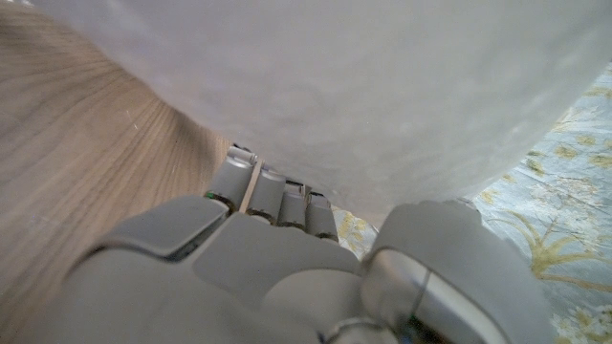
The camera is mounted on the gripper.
Please compute the straight-line distance between point (x=66, y=175) and point (x=85, y=225). Use millimetres. No need to be exact. Digits only. 35
Is point (x=85, y=225) nearer to the camera than point (x=102, y=152), or the other way round? point (x=85, y=225)
Pick the nearer of point (x=98, y=224) and point (x=531, y=197). point (x=98, y=224)
Depth of point (x=71, y=96) from the viewer (millimetres)? No need to be exact. Digits only. 172
